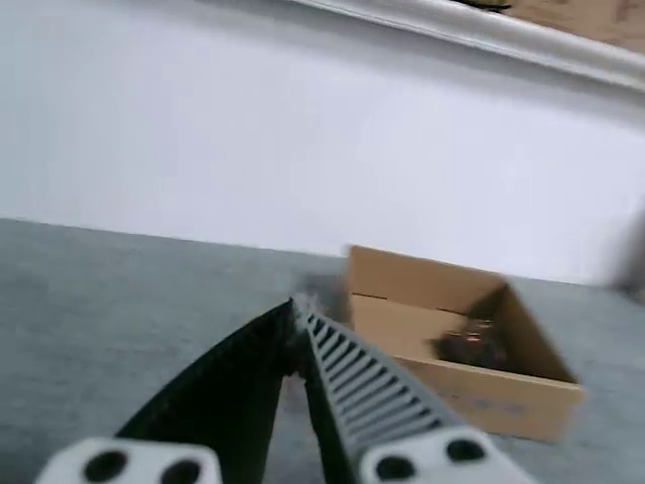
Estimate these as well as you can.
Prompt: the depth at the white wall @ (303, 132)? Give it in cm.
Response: Around 43.4 centimeters

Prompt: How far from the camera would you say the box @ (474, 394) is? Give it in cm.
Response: Around 29.1 centimeters

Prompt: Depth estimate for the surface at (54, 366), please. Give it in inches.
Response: Around 10.9 inches

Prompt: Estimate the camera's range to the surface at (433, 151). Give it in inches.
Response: Around 18.0 inches

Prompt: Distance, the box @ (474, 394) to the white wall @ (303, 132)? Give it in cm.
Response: Around 27.2 centimeters

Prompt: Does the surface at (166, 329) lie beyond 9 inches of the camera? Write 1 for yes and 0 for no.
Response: 1

